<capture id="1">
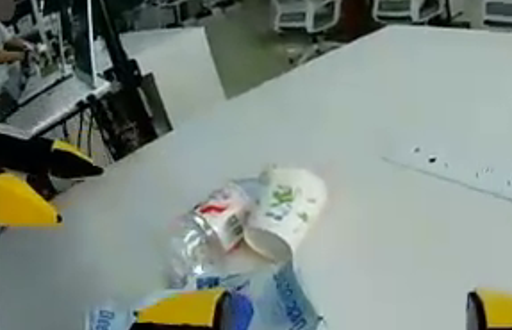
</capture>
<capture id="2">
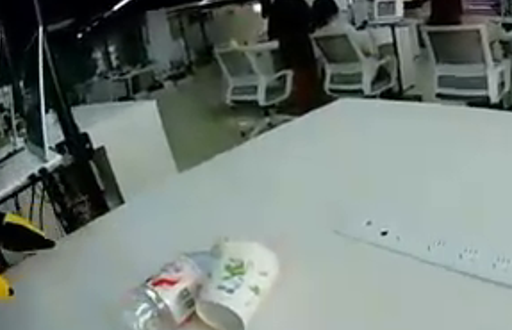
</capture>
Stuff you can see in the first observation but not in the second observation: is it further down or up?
down
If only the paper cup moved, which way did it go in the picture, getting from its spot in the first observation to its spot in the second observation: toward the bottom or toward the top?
toward the bottom
